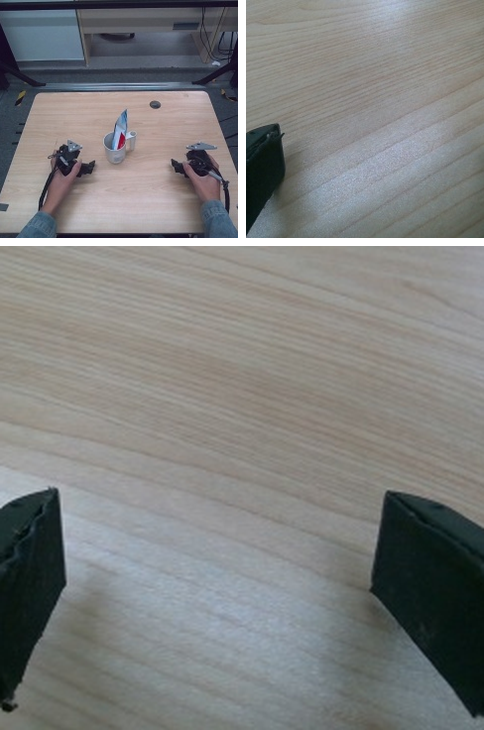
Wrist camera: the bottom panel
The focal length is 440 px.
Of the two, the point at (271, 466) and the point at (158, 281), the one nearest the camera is the point at (271, 466).
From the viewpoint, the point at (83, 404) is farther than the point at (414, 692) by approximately 0.029m.
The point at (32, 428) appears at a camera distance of 0.128m.
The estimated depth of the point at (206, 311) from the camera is 0.155m.
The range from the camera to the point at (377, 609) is 0.112m.
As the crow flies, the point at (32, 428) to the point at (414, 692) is 0.123m.
